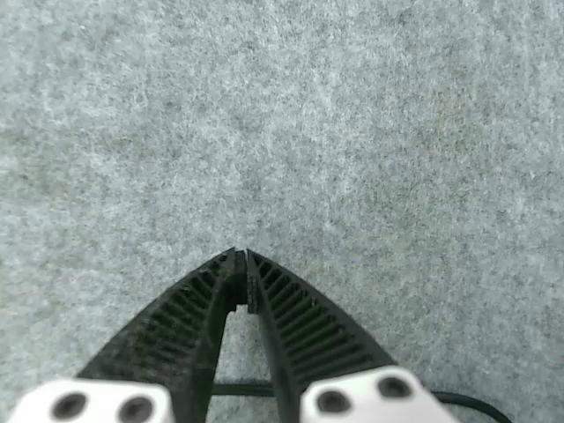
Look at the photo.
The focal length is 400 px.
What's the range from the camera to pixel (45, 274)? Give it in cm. Roughly 15.2 centimeters from the viewpoint.
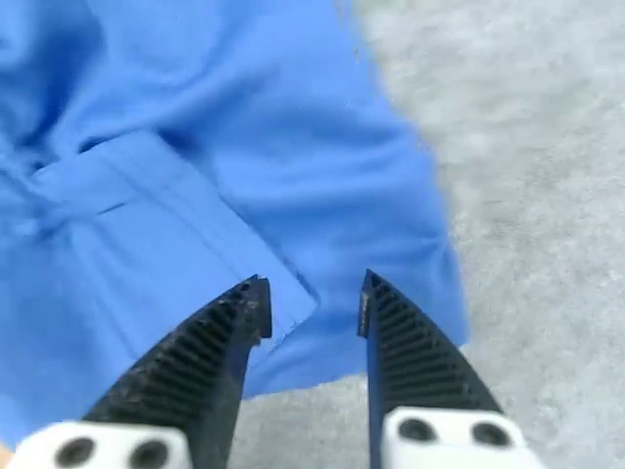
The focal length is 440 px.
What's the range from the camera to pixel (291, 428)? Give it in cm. Roughly 23.0 centimeters from the viewpoint.
